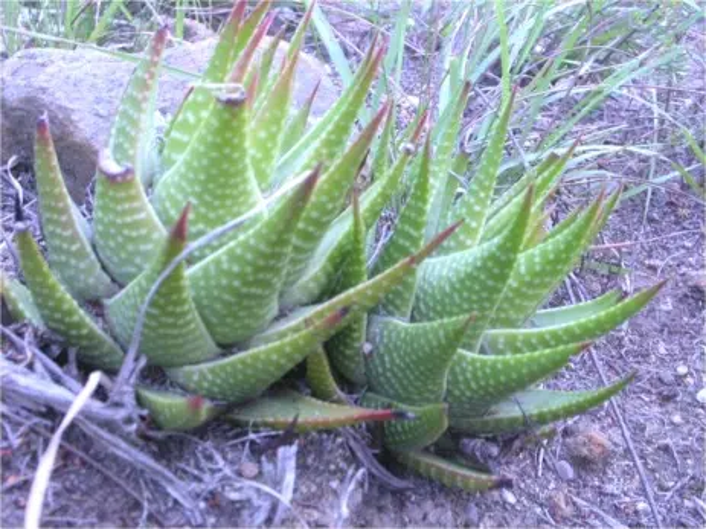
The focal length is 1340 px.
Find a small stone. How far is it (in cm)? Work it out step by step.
Position in the image: (589, 447)
Opposite edges: (566, 445), (612, 448)
Apparent size = sqrt((612 - 566)**2 + (448 - 445)**2) = 46 px
Real size ~ 2.3 cm
Distance from the camera = focal length * real size / apparent size = 1340 * 2.3 / 46 = 67.0 cm
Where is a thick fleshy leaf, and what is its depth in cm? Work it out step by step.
Position in the image: (351, 296)
Opposite edges: (252, 343), (456, 227)
Apparent size = sqrt((456 - 252)**2 + (343 - 227)**2) = 235 px
Real size ~ 9.2 cm
Distance from the camera = focal length * real size / apparent size = 1340 * 9.2 / 235 = 52.5 cm
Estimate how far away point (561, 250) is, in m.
0.558
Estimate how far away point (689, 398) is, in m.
0.740
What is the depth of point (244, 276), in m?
0.513
